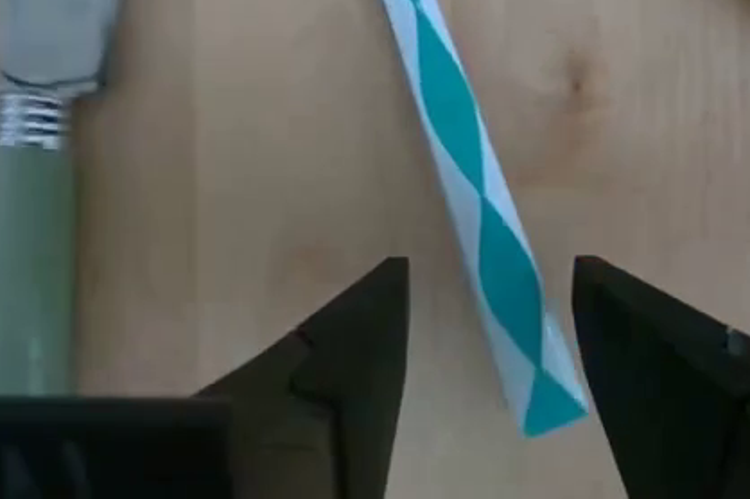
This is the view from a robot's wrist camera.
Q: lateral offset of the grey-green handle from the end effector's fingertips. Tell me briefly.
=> Approximately 80 mm to the left.
